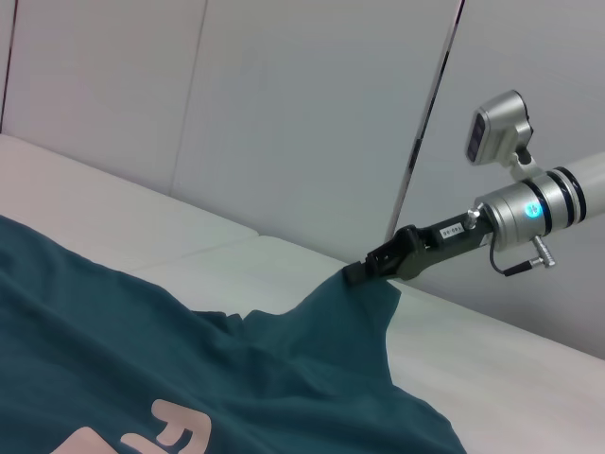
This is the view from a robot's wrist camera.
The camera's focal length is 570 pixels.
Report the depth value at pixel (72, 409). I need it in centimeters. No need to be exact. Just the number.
36
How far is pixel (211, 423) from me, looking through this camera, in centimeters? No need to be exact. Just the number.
37
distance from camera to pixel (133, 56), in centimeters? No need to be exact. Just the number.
98
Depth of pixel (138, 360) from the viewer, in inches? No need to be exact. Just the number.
16
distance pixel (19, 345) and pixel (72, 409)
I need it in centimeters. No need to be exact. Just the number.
9
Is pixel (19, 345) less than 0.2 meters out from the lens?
No.
